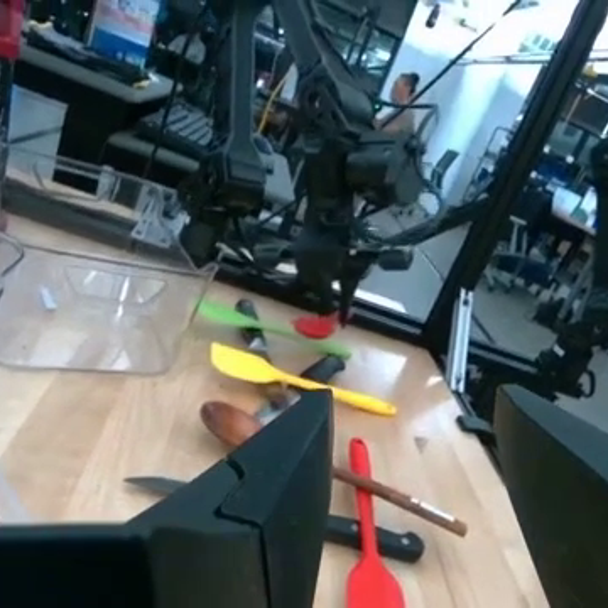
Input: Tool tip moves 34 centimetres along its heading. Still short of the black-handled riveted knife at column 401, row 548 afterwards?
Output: No
